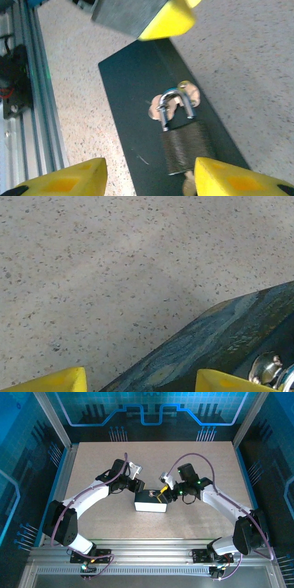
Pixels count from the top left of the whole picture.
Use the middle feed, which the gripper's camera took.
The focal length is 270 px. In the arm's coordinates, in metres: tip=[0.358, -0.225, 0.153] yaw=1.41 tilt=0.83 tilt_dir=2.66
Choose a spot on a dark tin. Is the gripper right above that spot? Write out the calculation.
Dark tin: at (225, 333)
Spot straight below the gripper: (87, 374)
Error right in the image ≈ 0.071 m
Error up in the image ≈ 0.026 m
Image right, in the arm's axes = (cos(yaw), sin(yaw)) = (cos(1.41), sin(1.41)) = (0.160, 0.987)
Image up, in the arm's axes = (-sin(yaw), cos(yaw)) = (-0.987, 0.160)
Move = error right × image right + error up × image up = 0.071 × (0.160, 0.987) + 0.026 × (-0.987, 0.160) = (-0.014, 0.074) m
New position = tip + move = (0.358, -0.225) + (-0.014, 0.074) = (0.344, -0.151) m
Distance to move = √((-0.014)² + 0.074²) = 0.075 m
Lined up (within 0.02 m)? 0.075 ≥ 0.02, so no
